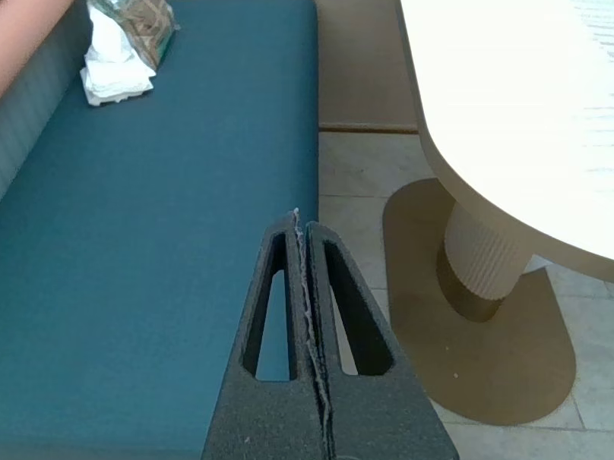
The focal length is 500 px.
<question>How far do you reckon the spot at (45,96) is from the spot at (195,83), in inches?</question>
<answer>I'd say 11.8in.</answer>
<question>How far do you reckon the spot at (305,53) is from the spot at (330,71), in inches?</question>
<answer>I'd say 18.1in.</answer>
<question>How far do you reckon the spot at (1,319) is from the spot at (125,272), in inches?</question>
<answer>I'd say 7.0in.</answer>
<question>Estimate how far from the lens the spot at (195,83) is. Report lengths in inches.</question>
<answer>40.9in from the camera.</answer>
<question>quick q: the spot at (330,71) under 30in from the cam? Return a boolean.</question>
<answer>false</answer>
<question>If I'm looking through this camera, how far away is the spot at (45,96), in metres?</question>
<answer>Its depth is about 0.928m.</answer>
